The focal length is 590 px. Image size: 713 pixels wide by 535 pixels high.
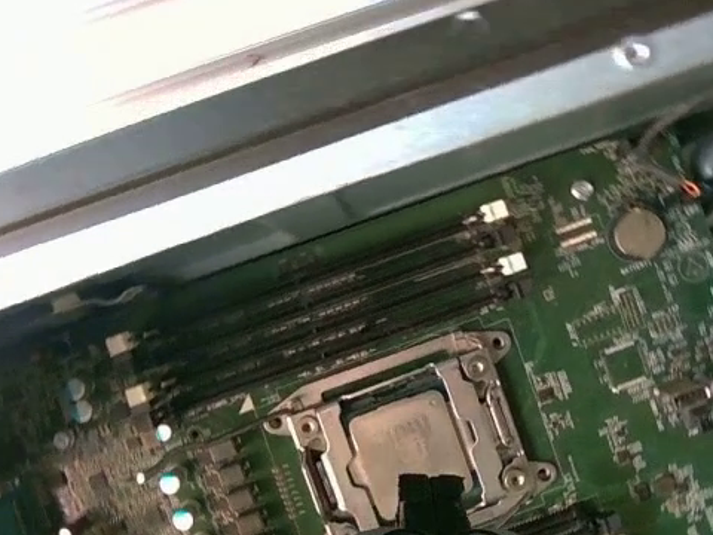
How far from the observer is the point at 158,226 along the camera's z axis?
0.285 ft

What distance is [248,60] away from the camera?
263 mm

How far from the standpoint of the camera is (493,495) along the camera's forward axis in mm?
225

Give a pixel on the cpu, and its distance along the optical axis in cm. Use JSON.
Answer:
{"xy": [397, 437], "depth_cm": 22.5}

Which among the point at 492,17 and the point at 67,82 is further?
the point at 67,82

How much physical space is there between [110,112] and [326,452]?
0.17 meters

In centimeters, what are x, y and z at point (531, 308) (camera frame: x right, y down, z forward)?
(7.0, 1.6, 23.2)

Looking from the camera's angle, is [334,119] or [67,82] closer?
[334,119]

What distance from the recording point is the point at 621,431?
23.0 cm

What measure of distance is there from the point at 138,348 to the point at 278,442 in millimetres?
65

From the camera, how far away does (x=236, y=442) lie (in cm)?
23.4

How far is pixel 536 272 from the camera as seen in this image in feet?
0.76

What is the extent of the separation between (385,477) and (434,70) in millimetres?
178

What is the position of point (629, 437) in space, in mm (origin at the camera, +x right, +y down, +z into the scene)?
(110, 69, 230)

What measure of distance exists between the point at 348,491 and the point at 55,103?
20.9cm

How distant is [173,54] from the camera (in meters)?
0.26

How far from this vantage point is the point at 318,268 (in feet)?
0.77

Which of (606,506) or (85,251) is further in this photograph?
(606,506)
